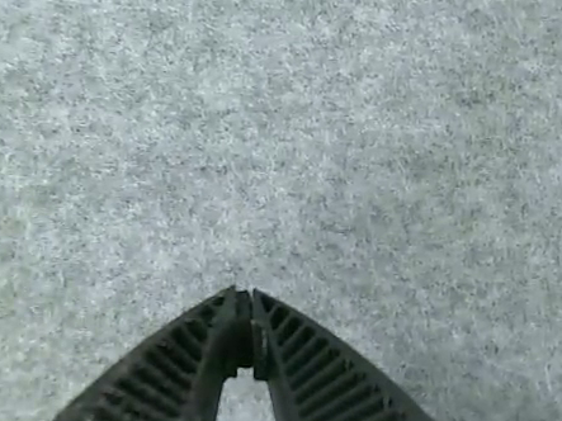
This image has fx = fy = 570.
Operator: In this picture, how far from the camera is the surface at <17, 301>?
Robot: It's about 7.1in away.
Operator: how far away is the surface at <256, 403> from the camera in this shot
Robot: 6.8in or so.
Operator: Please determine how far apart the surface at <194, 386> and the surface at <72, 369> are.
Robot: Roughly 3.6in in a straight line.
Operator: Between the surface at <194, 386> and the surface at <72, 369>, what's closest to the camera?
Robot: The surface at <194, 386> is closer.
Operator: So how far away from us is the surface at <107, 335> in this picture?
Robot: Around 7.0in.
